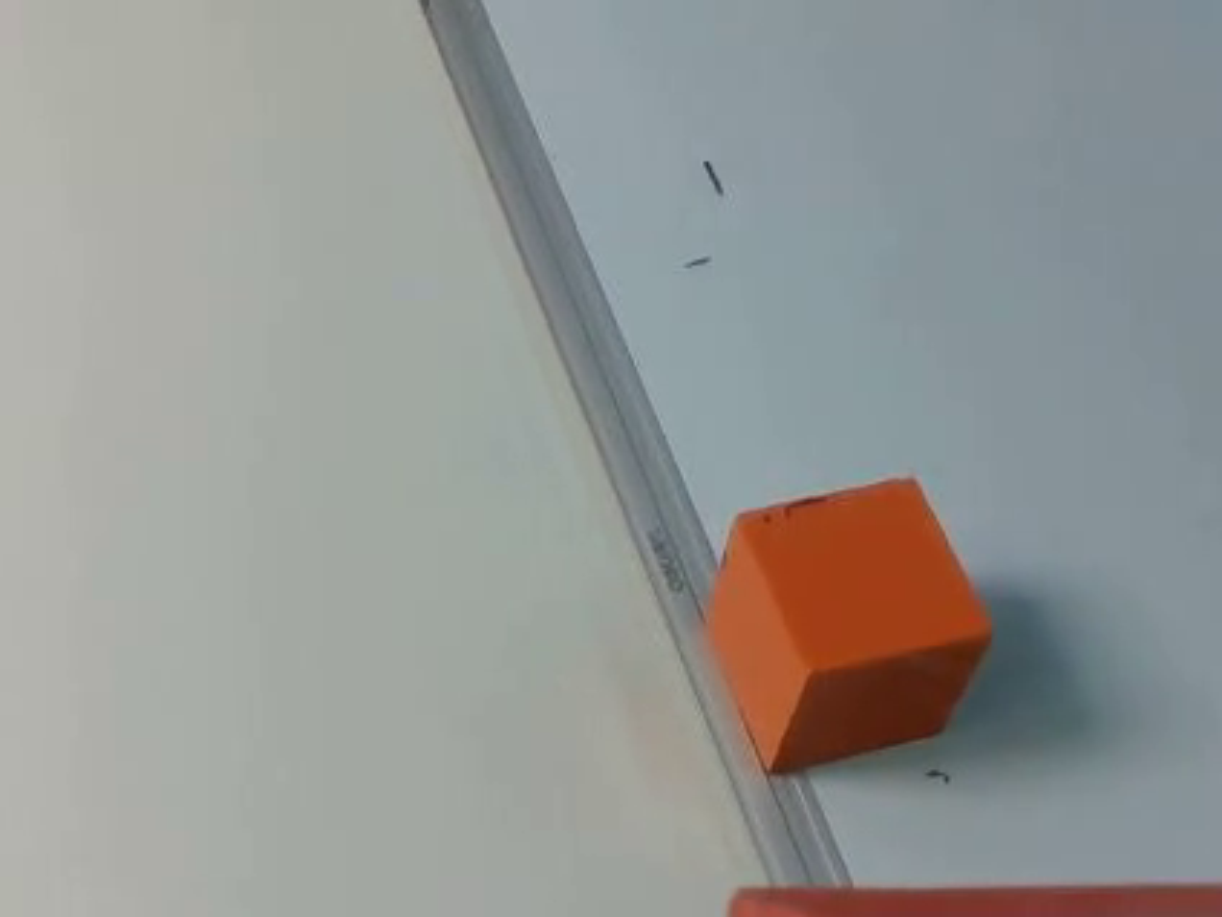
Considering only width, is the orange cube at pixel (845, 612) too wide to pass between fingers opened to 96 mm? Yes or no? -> No
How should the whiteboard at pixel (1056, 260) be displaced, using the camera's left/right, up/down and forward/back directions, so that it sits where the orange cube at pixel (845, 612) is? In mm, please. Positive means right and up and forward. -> -93, -120, -140
